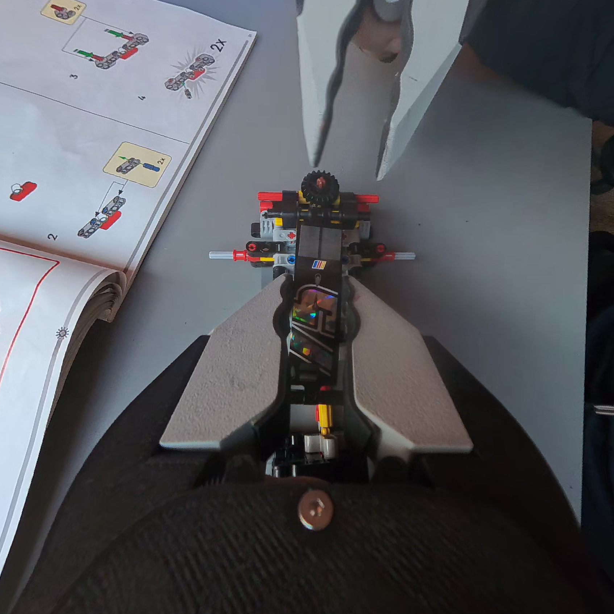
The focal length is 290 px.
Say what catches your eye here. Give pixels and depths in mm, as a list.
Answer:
- grey table [498, 259]: 219 mm
- open instruction booklet [84, 109]: 222 mm
- partly assembled brick-built model [317, 244]: 148 mm

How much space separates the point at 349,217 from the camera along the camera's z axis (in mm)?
157

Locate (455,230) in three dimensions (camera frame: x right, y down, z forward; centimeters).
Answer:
(11.6, -6.0, 22.3)

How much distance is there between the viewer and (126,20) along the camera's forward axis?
9.80 inches

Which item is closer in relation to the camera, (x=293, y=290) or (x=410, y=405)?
(x=410, y=405)

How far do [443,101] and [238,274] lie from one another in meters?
0.24

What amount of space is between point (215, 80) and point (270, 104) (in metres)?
0.05

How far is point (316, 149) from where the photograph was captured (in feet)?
0.51

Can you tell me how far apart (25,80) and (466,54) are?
0.37 metres

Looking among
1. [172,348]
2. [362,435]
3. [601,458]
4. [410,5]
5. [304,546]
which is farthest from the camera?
[601,458]

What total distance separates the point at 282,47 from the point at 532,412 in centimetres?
35.2

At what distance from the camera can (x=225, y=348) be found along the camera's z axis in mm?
90

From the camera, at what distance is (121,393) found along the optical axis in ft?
0.57

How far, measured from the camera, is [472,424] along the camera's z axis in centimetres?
6.6

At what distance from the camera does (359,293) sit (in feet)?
0.38

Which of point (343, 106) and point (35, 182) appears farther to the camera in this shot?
point (343, 106)

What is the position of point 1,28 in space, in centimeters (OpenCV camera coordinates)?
(-23.6, -21.5, 23.6)

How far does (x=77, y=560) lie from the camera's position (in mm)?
49
